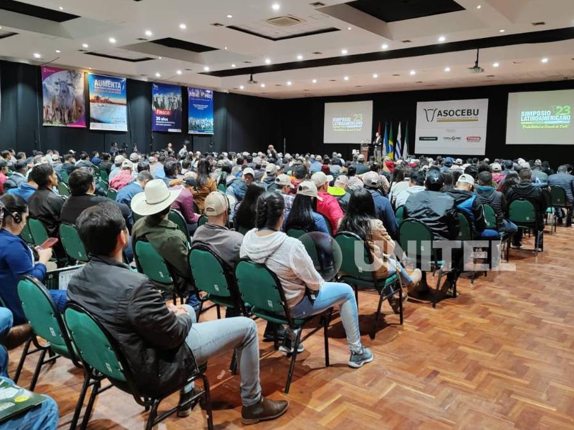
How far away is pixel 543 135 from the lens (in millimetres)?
17671

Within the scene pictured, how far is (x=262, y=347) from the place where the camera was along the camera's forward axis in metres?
3.53

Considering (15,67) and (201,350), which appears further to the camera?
(15,67)

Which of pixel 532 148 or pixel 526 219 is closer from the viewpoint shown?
pixel 526 219

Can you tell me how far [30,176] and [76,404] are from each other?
3430 millimetres

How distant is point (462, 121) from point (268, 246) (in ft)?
62.6

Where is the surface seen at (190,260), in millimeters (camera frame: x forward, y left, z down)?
(3200, 664, 310)

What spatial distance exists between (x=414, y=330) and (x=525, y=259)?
3.38 m

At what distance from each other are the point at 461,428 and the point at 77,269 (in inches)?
96.7

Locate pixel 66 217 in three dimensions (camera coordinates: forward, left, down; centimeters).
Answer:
(448, 212, 3)

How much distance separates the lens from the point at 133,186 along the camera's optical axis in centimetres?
571

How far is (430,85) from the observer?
1925cm

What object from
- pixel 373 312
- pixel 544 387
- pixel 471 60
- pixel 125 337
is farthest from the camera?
pixel 471 60

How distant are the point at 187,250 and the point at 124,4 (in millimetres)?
7623

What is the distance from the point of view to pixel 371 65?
15.2 meters

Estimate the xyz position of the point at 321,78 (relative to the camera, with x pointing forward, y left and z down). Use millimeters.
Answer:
(17355, -1271, -5075)

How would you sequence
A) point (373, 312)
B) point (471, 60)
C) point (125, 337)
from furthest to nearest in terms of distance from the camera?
point (471, 60), point (373, 312), point (125, 337)

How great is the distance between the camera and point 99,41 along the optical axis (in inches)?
468

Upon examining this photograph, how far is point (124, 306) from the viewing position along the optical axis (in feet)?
6.11

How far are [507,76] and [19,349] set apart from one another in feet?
55.8

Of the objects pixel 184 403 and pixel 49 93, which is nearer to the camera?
pixel 184 403

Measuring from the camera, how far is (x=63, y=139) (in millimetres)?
16574

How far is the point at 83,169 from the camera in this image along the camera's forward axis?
4.57 m
